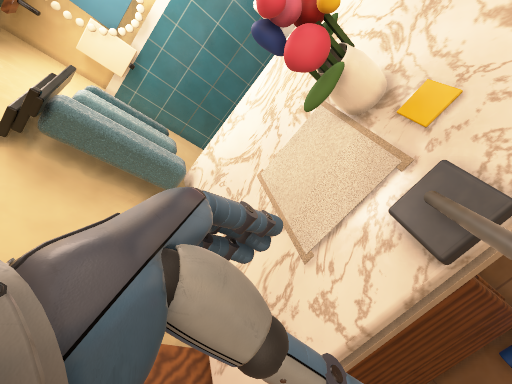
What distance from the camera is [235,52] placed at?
8.270 ft

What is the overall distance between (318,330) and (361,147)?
1.652ft

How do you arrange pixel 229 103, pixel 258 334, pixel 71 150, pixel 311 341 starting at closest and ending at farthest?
pixel 258 334
pixel 311 341
pixel 71 150
pixel 229 103

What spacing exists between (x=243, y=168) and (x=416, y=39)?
781mm

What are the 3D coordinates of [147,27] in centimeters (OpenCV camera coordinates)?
(-85.8, -130.0, 224.3)

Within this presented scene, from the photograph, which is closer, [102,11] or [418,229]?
[418,229]

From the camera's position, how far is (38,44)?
7.087 feet

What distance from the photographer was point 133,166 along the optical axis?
4.966ft

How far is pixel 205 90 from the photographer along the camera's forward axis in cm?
263.2

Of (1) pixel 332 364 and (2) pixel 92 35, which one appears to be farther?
(2) pixel 92 35

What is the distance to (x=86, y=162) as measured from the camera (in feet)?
4.964

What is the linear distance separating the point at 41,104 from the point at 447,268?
5.003ft

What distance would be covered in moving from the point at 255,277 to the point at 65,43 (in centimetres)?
241.8

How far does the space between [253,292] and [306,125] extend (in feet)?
3.378

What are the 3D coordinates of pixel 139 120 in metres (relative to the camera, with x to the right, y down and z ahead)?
(-0.709, -0.435, 1.727)

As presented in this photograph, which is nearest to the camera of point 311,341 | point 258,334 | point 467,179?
point 258,334

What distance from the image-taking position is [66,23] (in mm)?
2137

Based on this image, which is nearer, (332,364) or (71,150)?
(332,364)

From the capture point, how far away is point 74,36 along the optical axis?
219.3cm

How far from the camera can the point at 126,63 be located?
2.306 meters

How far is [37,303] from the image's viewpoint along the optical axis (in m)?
0.049

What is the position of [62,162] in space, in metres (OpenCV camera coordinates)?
(-0.947, -0.144, 1.389)

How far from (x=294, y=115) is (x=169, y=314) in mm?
1158
